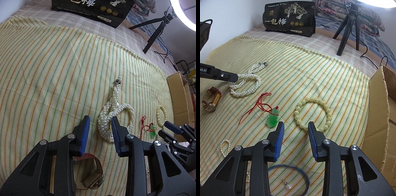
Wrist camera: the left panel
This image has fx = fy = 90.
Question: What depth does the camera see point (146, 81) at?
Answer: around 21.0 cm

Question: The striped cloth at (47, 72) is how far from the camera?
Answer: around 11.5 cm

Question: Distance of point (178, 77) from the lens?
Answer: around 23.3 cm

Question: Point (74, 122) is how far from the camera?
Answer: around 11.6 cm

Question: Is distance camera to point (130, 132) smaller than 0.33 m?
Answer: yes

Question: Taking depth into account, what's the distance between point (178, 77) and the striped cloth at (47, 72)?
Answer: around 37.7 cm

